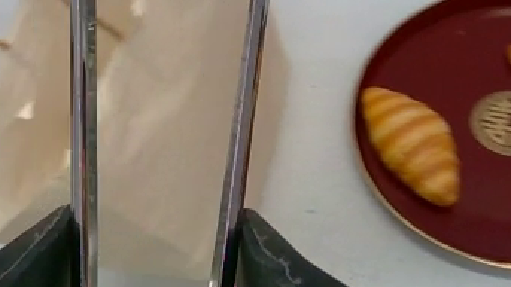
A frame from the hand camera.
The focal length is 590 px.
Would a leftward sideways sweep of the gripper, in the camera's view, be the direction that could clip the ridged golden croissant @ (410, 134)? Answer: no
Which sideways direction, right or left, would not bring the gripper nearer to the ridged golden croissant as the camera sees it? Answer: left
